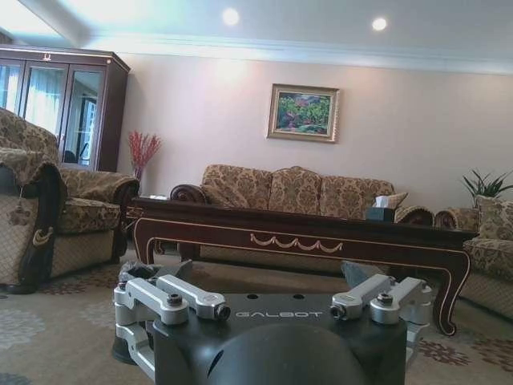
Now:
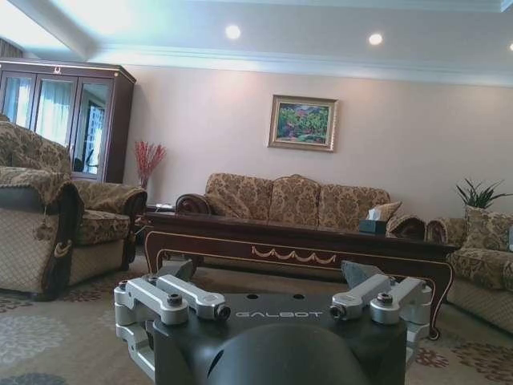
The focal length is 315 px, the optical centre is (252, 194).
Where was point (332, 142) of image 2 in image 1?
[334, 133]
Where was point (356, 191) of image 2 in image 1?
[359, 183]
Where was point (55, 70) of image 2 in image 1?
[45, 57]
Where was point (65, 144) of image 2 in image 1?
[55, 134]
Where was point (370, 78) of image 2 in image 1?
[373, 66]
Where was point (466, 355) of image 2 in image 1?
[489, 352]
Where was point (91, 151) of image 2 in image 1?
[85, 144]
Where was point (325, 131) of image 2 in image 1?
[326, 121]
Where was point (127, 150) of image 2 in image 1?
[121, 141]
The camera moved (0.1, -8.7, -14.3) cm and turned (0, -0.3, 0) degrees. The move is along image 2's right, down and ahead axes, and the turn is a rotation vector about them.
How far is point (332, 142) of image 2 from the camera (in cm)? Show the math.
Match in image 1: (334, 133)
Lens distortion: small
Corrected for the turn = (334, 133) rotated by (0, 0.3, 0) degrees = (336, 133)
Disparity in y = 133 − 142 = -9 px, too small to triangulate
Depth ≈ 370.3 cm
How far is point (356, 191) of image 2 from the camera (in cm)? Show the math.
Match in image 1: (359, 183)
Lens distortion: small
Corrected for the turn = (359, 183) rotated by (0, 0.3, 0) degrees = (361, 183)
Disparity in y = 183 − 191 = -8 px, too small to triangulate
Depth ≈ 337.5 cm
